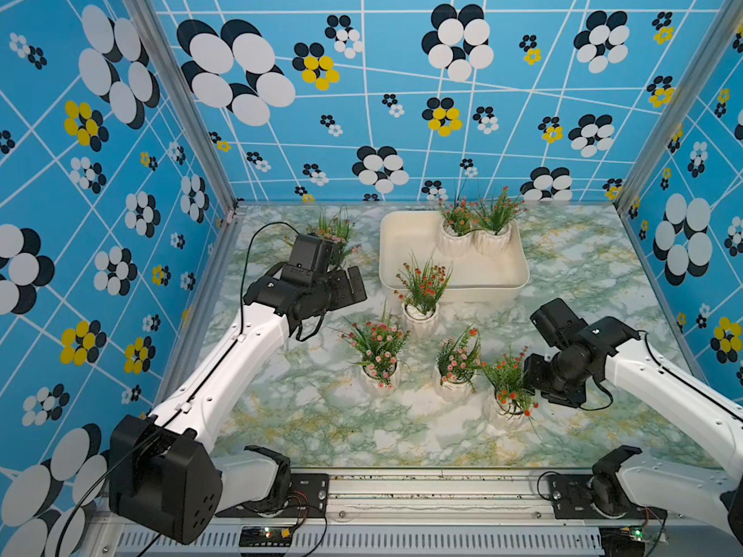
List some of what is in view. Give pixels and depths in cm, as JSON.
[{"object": "orange flower pot", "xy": [506, 206], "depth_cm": 103.1}]
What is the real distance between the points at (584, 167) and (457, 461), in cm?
84.5
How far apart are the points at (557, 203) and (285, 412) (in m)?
0.950
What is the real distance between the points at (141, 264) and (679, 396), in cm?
96.9
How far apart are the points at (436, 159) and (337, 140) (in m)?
0.281
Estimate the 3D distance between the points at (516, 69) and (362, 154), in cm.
45.1
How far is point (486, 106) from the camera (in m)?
1.032
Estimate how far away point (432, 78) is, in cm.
96.7
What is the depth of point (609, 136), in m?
1.088
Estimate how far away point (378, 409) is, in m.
0.858
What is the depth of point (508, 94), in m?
0.995
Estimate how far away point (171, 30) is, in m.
0.879
